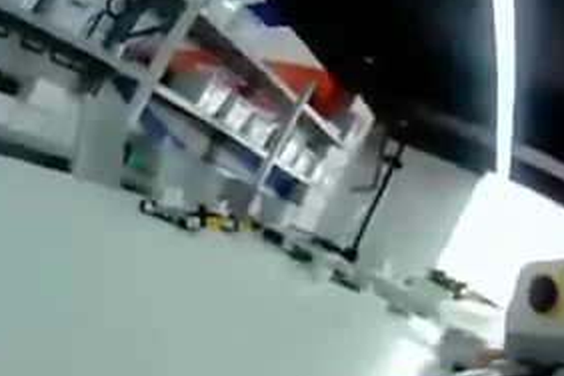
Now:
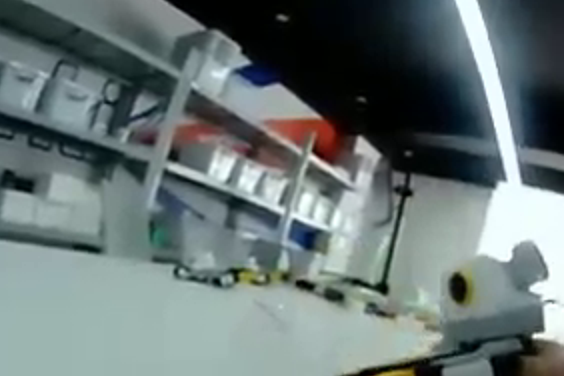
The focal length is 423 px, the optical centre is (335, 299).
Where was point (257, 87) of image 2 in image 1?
[265, 25]
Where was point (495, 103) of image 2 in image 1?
[503, 95]
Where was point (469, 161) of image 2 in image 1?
[463, 145]
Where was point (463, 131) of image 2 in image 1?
[465, 115]
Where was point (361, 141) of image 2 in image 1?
[358, 100]
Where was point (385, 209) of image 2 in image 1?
[370, 175]
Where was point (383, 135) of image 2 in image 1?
[383, 100]
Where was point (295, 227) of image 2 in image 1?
[274, 173]
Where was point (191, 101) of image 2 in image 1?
[195, 27]
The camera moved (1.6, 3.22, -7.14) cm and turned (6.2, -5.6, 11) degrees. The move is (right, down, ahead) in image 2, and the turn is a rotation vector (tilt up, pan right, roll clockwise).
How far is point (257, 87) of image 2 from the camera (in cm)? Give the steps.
Match in image 1: (265, 25)
Lens distortion: too large to triangulate
Estimated depth ≈ 348.6 cm
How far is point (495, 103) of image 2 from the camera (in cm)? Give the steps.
Match in image 1: (503, 95)
Lens distortion: too large to triangulate
Estimated depth ≈ 311.9 cm
